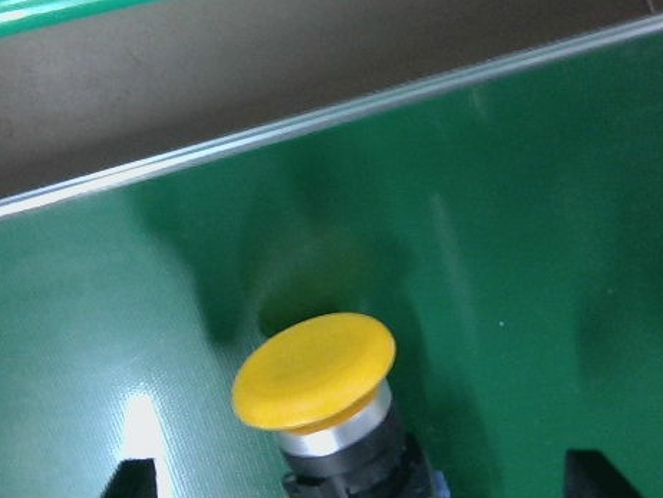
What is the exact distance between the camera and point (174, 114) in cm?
21.5

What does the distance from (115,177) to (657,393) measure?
0.474 feet

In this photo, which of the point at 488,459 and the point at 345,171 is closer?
the point at 345,171

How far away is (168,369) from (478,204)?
8.6 cm

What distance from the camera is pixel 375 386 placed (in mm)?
145

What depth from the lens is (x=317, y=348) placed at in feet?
0.493

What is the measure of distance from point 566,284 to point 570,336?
0.045 feet

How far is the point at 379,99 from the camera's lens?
150mm

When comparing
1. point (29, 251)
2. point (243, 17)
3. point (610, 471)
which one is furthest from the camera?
point (243, 17)

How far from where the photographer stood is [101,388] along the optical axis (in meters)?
0.168

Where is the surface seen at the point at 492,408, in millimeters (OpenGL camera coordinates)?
(41, -41, -173)

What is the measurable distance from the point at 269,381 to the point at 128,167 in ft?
0.196

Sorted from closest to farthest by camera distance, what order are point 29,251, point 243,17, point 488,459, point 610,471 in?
point 610,471
point 29,251
point 488,459
point 243,17

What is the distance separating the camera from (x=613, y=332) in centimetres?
16.8

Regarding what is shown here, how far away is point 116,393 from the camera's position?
169mm

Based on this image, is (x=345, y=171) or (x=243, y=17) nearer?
(x=345, y=171)

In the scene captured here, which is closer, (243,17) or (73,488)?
(73,488)

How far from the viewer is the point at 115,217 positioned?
155 mm

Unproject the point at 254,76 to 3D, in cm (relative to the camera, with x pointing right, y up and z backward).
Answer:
(-2.5, 5.6, -21.3)

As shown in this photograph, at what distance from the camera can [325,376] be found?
5.61 inches

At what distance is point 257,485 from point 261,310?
0.049m

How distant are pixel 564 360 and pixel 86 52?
0.168 metres

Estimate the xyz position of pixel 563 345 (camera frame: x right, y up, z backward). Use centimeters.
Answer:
(5.7, -2.4, -16.9)
